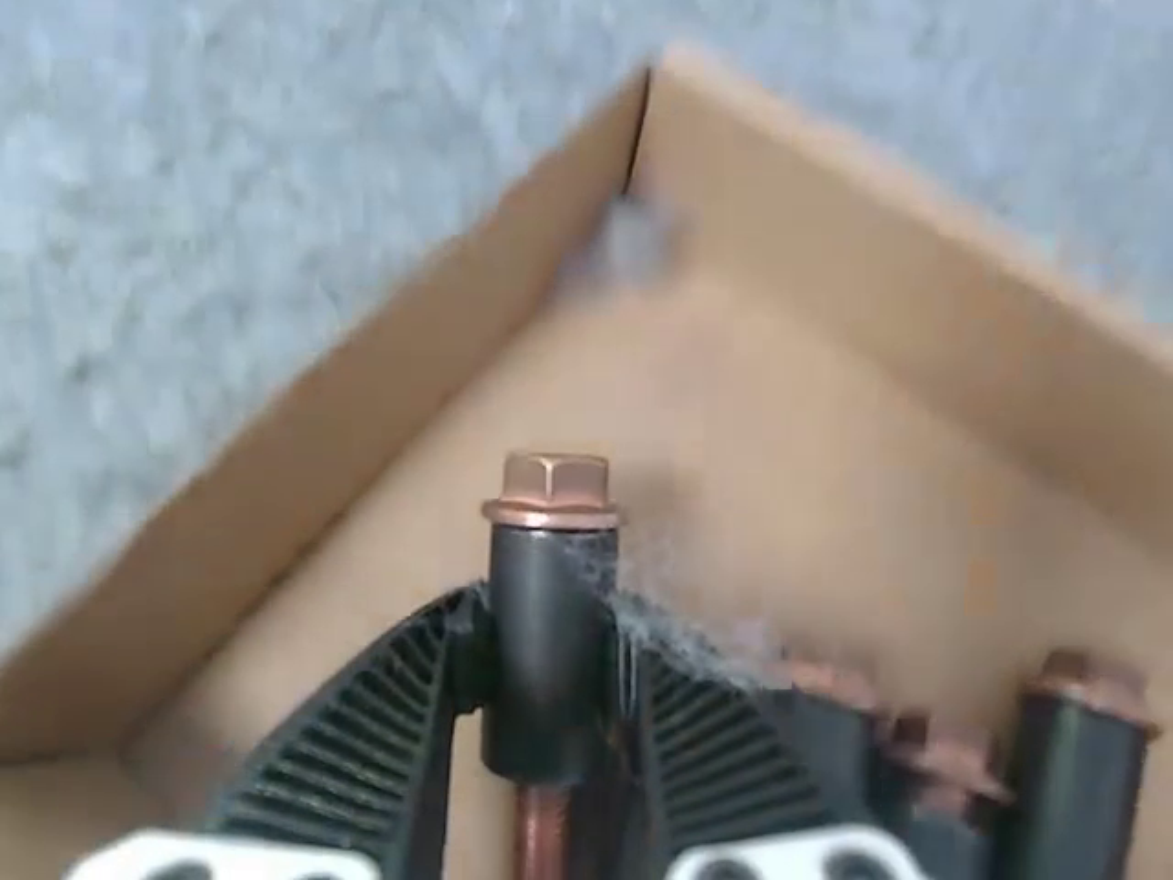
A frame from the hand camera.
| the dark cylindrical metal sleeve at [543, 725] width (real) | 15 mm. |
